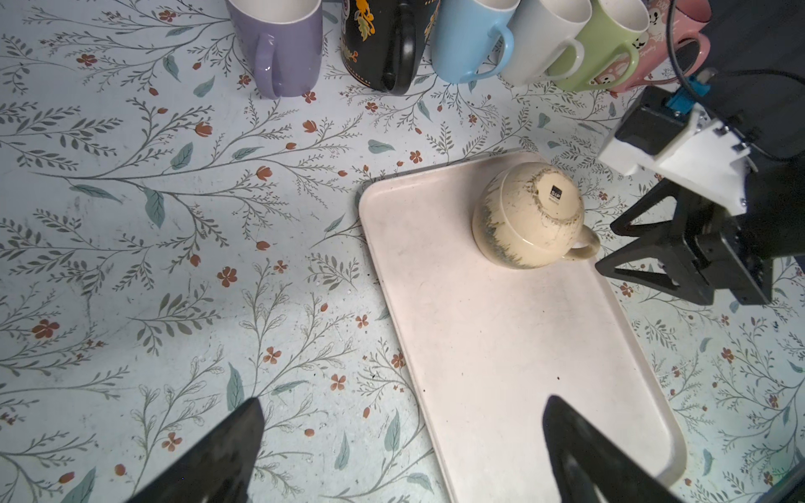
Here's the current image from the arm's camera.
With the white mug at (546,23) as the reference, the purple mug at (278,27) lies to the left in the picture.
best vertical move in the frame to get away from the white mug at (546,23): down
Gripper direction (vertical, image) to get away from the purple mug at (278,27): down.
